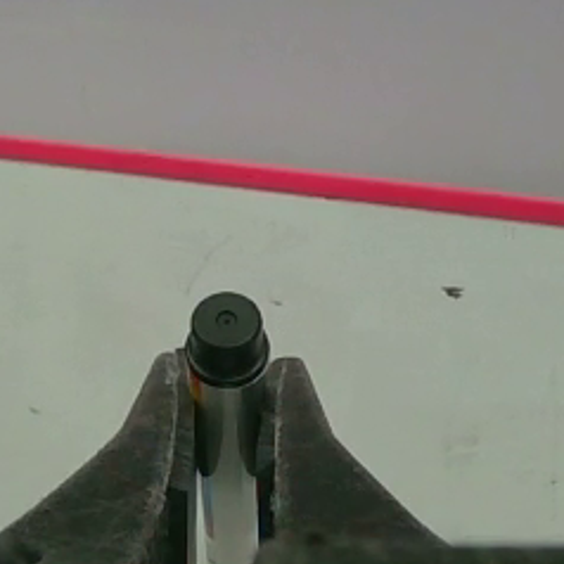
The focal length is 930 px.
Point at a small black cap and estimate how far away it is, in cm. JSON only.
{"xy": [223, 347], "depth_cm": 11.1}
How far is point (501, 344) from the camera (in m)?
0.22
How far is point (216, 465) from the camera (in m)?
0.12
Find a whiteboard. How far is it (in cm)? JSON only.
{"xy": [546, 370], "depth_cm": 21.4}
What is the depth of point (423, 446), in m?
0.22
